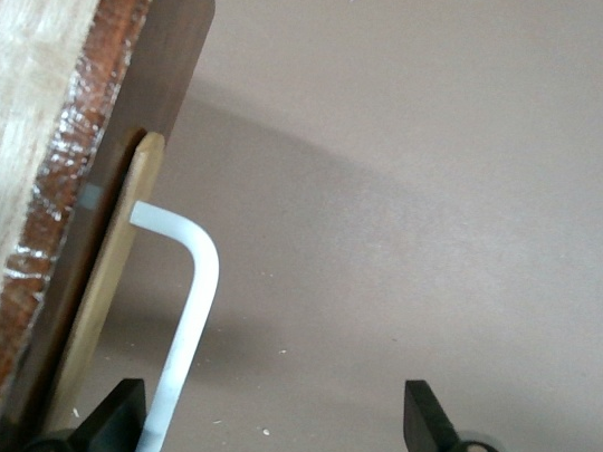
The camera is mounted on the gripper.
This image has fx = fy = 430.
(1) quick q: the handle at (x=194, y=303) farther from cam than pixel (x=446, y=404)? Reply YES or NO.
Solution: NO.
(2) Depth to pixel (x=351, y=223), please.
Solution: It's 0.282 meters away.
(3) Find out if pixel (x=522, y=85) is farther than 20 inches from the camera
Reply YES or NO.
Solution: NO.
